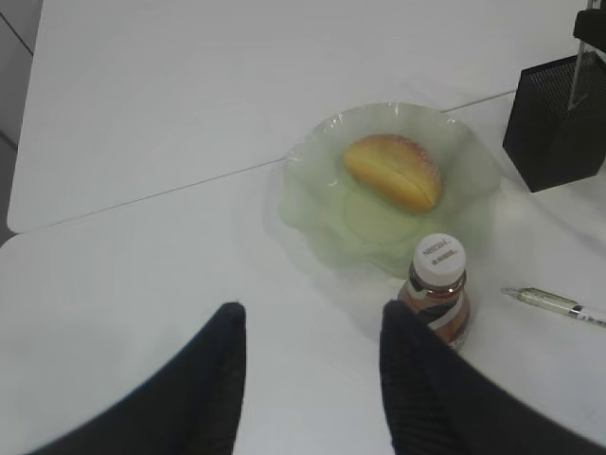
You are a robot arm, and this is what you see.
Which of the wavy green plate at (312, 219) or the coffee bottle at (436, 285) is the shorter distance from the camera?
The coffee bottle

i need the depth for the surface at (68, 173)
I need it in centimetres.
62.8 cm

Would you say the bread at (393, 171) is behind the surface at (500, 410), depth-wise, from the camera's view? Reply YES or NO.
YES

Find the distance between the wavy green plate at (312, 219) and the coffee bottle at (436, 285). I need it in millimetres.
208 mm

